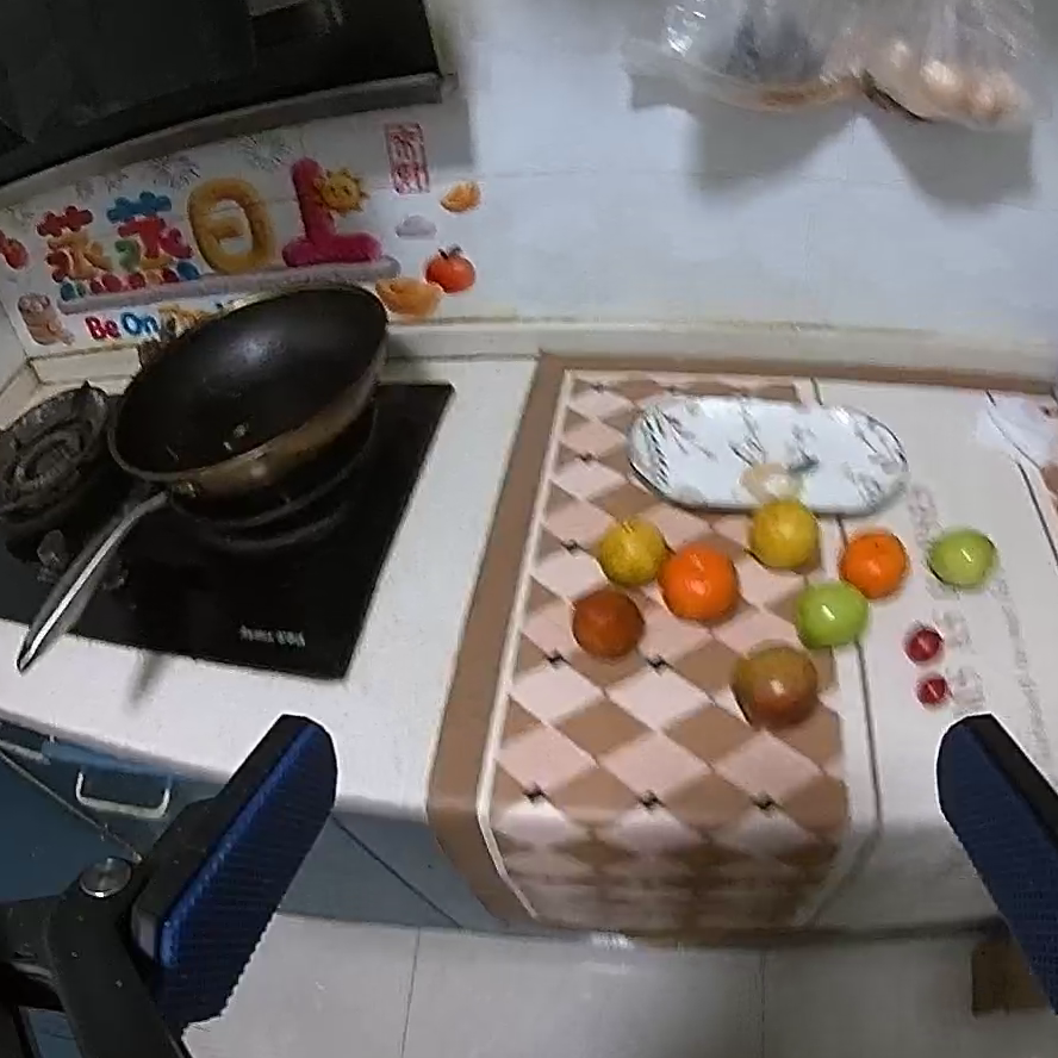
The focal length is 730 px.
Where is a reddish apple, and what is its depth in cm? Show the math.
Location: (776, 684)
Opposite edges: (738, 702), (820, 670)
Apparent size = √((820 - 738)² + (702 - 670)²) = 88 px
Actual size ≈ 6.4 cm
Depth = focal length · actual size / apparent size = 730 · 6.4 / 88 = 53.1 cm
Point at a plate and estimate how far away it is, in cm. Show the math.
Location: (767, 455)
Opposite edges: (626, 446), (909, 463)
Apparent size = √((909 - 626)² + (463 - 446)²) = 284 px
Actual size ≈ 28.7 cm
Depth = focal length · actual size / apparent size = 730 · 28.7 / 284 = 73.8 cm
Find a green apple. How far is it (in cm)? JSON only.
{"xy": [833, 612], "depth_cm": 55.8}
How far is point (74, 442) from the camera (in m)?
0.745
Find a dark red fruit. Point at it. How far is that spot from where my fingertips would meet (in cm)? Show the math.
Where the fingertips would meet: at (632, 696), depth ≈ 13.1 cm
Dark red fruit: at (609, 624), depth ≈ 56.1 cm
Ahead = object depth - fingertip depth = 56.1 - 13.1 = 43.0 cm
Right of the fingertips ≈ -1.9 cm
Down from the fingertips ≈ 5.7 cm
Distance = √(ahead² + right² + down²) = √(43.0² + (-1.9)² + 5.7²) = 43.4 cm
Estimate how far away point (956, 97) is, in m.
0.521
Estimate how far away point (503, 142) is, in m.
0.692
